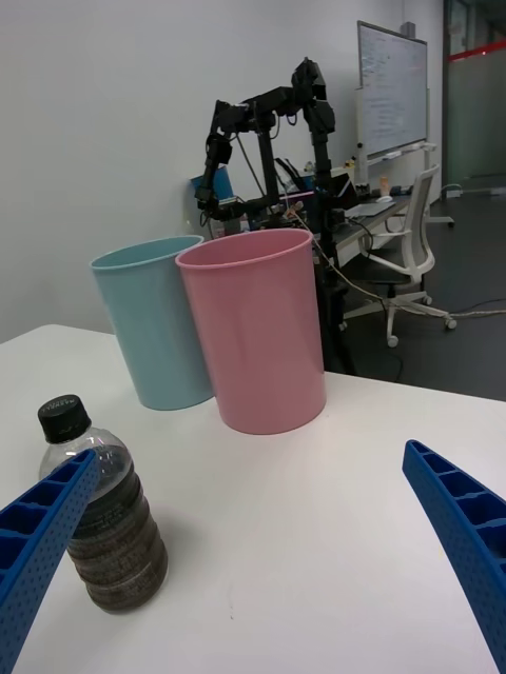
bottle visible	yes
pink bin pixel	(258, 329)
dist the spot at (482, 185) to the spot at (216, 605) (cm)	661.4
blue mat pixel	not in this picture
